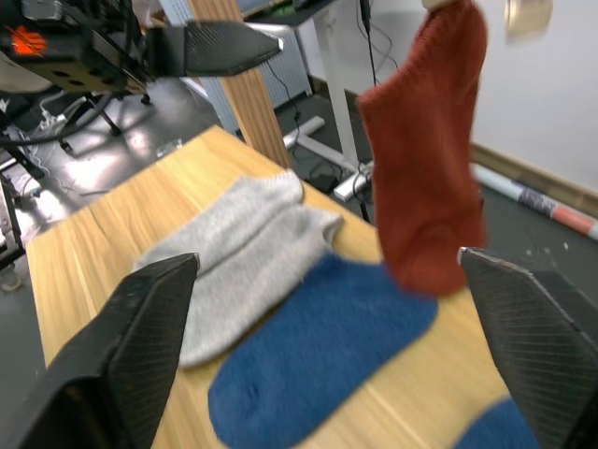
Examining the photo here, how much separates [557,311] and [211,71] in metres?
0.174

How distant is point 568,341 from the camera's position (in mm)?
62

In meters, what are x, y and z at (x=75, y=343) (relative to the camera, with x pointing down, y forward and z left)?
(0.021, 0.063, 0.039)

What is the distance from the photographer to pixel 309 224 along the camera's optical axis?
0.352 meters

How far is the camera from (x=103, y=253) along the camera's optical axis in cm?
41.9

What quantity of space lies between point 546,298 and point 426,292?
21.5 centimetres

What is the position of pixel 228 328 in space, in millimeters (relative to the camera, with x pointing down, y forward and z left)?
(88, 296, 57)

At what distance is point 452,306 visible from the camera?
0.274 m

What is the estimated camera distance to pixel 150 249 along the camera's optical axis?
14.92 inches

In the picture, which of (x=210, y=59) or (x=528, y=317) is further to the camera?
(x=210, y=59)

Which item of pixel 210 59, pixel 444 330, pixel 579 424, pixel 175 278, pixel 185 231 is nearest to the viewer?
pixel 579 424

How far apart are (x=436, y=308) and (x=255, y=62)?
212 mm

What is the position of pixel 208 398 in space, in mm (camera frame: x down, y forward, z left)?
(130, 265, 66)

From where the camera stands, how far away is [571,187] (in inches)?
40.56

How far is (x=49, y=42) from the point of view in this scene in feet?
0.503

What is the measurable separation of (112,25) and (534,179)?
49.47 inches

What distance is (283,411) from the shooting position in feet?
0.817

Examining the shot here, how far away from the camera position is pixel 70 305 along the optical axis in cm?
37.3

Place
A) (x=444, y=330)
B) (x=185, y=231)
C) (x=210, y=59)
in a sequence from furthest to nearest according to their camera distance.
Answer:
(x=185, y=231) > (x=444, y=330) > (x=210, y=59)

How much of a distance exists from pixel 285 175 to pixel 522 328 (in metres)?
0.354

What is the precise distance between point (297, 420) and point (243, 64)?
0.728ft

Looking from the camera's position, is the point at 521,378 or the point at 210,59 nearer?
the point at 521,378

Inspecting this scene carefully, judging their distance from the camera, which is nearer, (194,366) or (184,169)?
(194,366)
